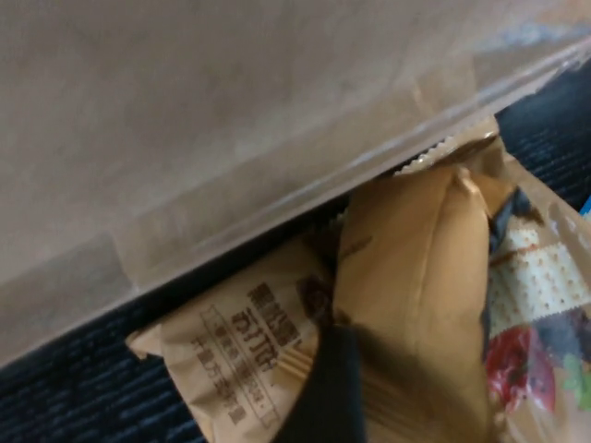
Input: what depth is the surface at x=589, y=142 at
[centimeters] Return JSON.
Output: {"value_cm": 17.5}
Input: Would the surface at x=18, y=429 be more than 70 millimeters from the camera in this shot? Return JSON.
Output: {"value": true}
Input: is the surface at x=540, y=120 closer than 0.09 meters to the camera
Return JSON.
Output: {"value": false}
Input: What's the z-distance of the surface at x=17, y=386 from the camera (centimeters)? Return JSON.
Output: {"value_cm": 16.1}
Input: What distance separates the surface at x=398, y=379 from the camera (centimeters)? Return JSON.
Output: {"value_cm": 8.9}
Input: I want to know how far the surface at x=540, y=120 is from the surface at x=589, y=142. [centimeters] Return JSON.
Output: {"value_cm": 1.6}
